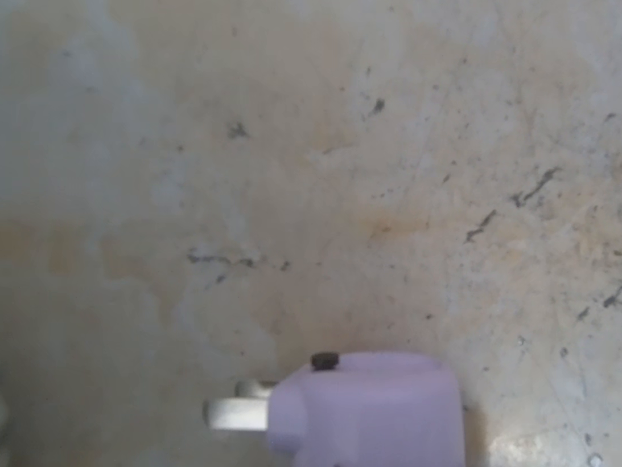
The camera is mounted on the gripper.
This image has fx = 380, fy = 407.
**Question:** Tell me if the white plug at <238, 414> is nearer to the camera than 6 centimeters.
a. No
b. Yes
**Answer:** a

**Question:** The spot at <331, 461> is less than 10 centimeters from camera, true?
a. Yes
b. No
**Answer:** a

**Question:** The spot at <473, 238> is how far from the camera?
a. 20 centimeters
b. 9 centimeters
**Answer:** b

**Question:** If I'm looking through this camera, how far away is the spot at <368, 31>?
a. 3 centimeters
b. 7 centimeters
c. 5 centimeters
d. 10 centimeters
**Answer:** d

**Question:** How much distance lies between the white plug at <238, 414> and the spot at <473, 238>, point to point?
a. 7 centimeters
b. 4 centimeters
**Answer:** a

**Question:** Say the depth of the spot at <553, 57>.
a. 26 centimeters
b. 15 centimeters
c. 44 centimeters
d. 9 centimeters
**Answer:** d

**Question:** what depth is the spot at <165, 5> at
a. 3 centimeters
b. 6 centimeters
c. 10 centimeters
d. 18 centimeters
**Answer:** c

